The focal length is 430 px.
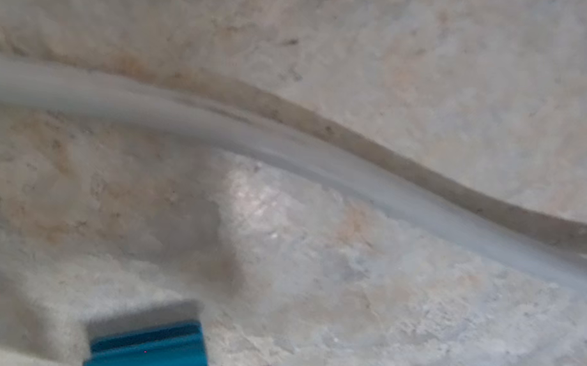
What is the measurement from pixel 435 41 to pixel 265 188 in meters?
0.037

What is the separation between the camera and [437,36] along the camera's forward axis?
81mm

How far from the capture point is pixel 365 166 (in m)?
0.091

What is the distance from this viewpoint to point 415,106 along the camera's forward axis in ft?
0.286

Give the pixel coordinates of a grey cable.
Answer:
(89, 86)

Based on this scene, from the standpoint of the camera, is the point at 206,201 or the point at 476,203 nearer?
the point at 206,201

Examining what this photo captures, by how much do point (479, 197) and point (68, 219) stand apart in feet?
0.276

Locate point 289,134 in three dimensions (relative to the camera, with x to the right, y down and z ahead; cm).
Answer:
(-0.1, -0.8, 8.1)

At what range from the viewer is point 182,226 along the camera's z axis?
0.274ft

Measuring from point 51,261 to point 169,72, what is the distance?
0.143 ft

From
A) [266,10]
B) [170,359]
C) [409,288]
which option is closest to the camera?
[266,10]

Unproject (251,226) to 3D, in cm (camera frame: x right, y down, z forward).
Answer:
(-0.9, 0.8, 8.9)

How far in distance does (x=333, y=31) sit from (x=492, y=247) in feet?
0.212

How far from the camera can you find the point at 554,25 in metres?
0.088

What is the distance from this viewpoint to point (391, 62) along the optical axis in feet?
0.264

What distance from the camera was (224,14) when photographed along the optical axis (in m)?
0.065

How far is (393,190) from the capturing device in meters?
0.097
